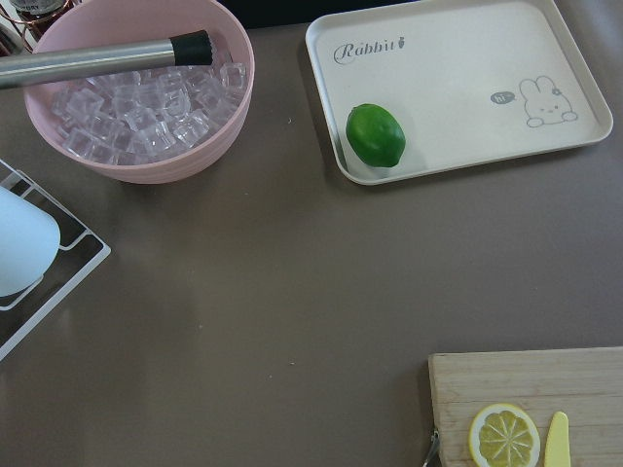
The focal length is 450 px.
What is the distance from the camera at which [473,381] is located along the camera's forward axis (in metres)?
0.39

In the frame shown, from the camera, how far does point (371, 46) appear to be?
52.7cm

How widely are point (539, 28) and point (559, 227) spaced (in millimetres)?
256

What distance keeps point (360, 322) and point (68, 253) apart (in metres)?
0.28

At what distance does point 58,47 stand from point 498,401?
0.50 m

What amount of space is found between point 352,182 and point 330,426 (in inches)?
9.25

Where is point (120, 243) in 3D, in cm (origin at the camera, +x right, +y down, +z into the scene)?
(-18.6, 0.7, 44.0)

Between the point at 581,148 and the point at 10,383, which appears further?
the point at 581,148

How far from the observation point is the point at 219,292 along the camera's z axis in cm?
42.6

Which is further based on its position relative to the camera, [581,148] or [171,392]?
[581,148]

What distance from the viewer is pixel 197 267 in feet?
1.42

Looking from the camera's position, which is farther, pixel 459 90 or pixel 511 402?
pixel 459 90

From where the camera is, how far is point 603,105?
49.9 cm

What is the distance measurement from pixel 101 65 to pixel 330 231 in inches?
9.92

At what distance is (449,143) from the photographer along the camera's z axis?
484mm

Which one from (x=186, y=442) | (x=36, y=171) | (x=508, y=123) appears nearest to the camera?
(x=186, y=442)

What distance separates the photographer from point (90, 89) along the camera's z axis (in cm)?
41.5

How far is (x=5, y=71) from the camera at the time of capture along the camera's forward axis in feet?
1.18

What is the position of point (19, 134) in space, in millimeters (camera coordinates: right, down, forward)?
(-310, -108, 479)

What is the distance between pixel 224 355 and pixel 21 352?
0.594ft

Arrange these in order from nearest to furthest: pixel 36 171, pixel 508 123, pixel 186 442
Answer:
1. pixel 186 442
2. pixel 36 171
3. pixel 508 123

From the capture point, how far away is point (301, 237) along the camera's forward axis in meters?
0.45

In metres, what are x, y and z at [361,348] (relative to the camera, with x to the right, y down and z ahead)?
(0.045, 0.102, 0.412)
